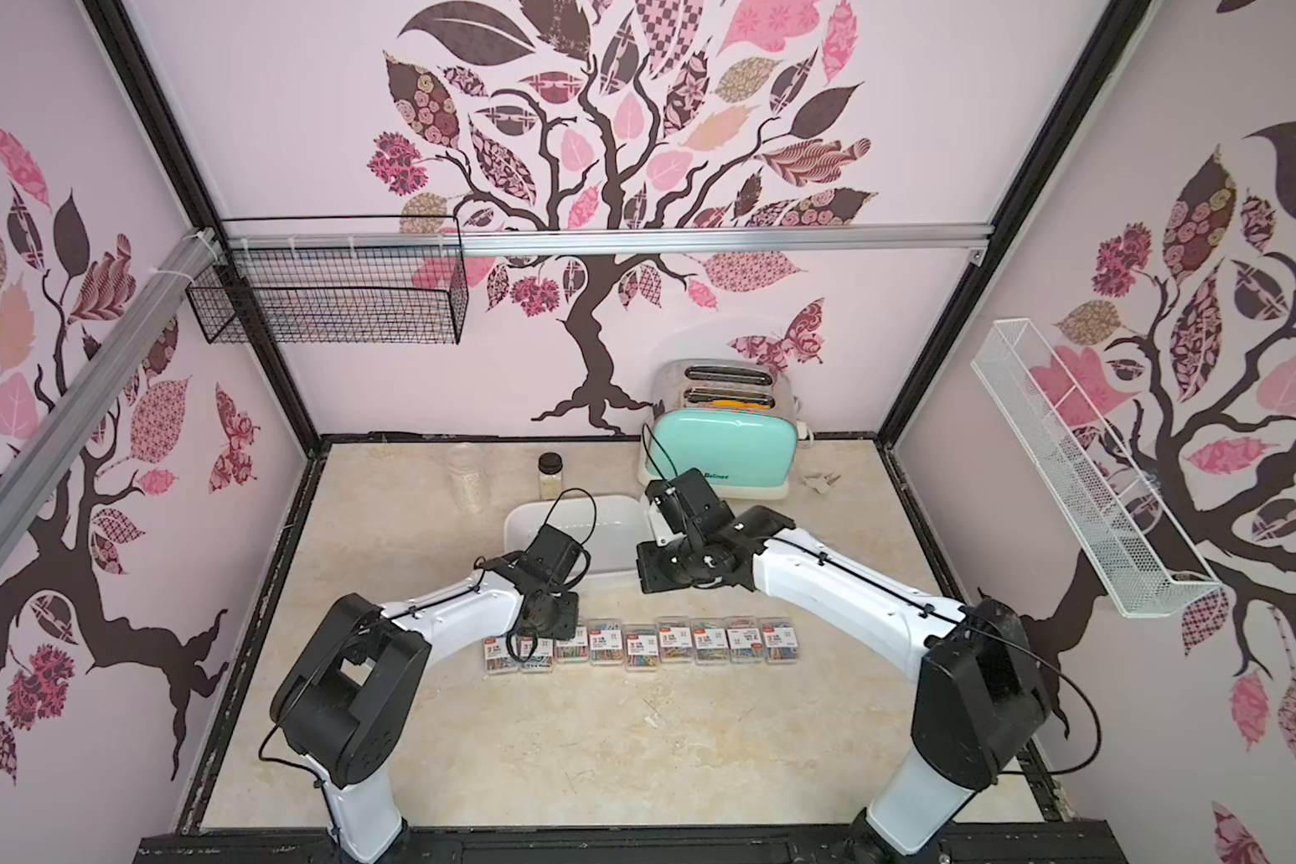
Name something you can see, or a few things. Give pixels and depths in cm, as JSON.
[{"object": "paper clip box", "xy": [574, 649], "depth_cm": 93.0}, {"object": "paper clip box", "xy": [746, 638], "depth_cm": 93.2}, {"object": "paper clip box", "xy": [605, 636], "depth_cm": 93.3}, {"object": "paper clip box", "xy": [541, 659], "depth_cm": 91.8}, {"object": "paper clip box", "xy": [782, 644], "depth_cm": 92.5}, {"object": "paper clip box", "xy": [710, 635], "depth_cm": 93.5}]
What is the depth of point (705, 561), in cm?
63.1
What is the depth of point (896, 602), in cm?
50.9
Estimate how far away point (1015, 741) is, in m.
0.471
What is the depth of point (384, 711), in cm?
47.8
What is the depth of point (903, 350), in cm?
113.5
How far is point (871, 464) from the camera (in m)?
1.212
